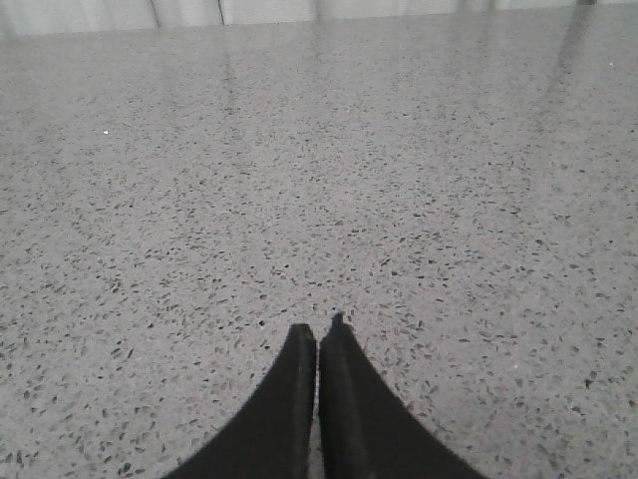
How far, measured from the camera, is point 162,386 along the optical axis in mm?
161

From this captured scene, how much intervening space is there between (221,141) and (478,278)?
0.607 ft

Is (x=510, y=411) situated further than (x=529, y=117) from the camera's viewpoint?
No

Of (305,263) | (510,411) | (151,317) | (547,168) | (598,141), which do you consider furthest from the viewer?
(598,141)

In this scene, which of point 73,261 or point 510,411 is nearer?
point 510,411

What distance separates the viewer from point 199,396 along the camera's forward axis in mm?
157

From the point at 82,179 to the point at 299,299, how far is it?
0.161m

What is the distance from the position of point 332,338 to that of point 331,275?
0.098m

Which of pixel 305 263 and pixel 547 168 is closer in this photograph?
pixel 305 263

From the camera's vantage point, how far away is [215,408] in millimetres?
153

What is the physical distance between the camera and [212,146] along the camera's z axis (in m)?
0.306

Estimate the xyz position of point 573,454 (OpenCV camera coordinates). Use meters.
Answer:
(0.070, 0.065, 0.136)

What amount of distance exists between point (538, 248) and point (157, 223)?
17.4 cm

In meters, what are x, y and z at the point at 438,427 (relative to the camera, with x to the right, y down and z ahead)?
(0.035, 0.061, 0.145)

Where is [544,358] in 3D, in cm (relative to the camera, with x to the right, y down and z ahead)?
(7.4, 4.6, 16.3)

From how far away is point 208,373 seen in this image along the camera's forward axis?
0.538ft

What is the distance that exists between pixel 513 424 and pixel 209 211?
16.3 cm

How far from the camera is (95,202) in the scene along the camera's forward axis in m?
0.256

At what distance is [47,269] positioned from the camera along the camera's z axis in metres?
0.213

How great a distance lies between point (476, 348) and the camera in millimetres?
167

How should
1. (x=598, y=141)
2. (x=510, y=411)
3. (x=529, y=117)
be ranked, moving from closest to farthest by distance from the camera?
(x=510, y=411), (x=598, y=141), (x=529, y=117)

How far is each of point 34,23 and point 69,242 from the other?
451 mm

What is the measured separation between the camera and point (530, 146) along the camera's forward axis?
28.6 cm
